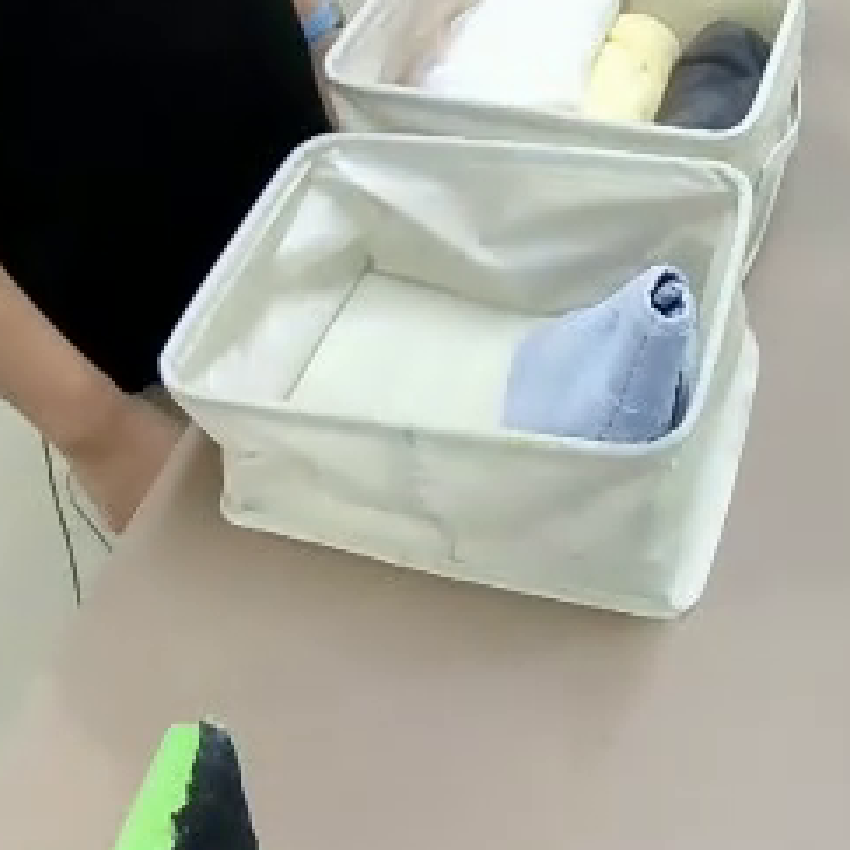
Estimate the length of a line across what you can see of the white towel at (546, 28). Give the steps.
Real size: about 9.0 cm
Edge pixels: (478, 0), (601, 51)
Size in the image = sqrt((601 - 478)^2 + (51 - 0)^2) = 133 px
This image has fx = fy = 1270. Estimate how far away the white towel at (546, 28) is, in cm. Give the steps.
Depth = focal length * real size / size in the image = 1270 * 9.0 / 133 = 85.9 cm
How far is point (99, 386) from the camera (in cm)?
83.5
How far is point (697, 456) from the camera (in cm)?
65.9
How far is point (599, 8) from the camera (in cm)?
84.6
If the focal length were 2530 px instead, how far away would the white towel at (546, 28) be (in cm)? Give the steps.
Depth = focal length * real size / size in the image = 2530 * 9.0 / 133 = 171.2 cm
